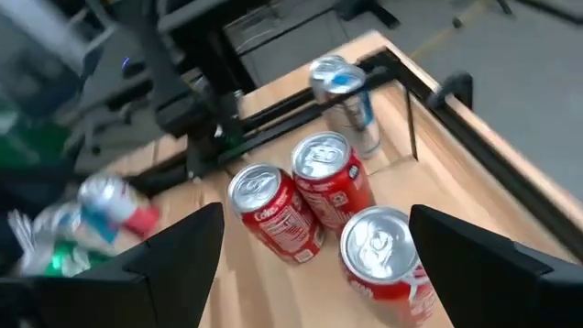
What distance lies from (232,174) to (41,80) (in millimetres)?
2930

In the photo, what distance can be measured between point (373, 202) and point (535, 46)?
5.920 ft

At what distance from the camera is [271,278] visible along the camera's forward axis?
1.295ft

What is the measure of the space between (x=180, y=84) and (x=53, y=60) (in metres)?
2.832

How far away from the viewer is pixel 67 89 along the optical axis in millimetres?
2643

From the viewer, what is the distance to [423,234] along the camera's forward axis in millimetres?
96

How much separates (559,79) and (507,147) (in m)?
1.423

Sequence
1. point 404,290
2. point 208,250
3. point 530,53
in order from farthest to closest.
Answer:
point 530,53 > point 404,290 > point 208,250

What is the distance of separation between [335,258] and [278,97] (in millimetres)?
403

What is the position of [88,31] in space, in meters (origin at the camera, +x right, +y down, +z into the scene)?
(-1.860, -1.213, 2.726)

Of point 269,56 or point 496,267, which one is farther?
point 269,56

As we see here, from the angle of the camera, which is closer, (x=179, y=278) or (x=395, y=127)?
(x=179, y=278)

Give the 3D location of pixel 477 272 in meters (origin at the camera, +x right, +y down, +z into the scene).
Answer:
(0.046, 0.027, 0.073)

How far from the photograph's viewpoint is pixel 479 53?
5.337ft

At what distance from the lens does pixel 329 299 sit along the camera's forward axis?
0.307 metres

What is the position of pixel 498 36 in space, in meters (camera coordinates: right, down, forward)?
(1.176, -0.728, 1.653)

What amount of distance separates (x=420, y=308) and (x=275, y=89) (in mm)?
544

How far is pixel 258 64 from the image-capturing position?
2.468 m

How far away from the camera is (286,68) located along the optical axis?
2259mm

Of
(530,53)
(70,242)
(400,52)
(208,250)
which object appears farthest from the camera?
(530,53)

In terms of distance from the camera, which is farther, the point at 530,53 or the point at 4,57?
the point at 4,57

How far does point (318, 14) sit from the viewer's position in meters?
2.614

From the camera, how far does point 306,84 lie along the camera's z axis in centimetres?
62.6
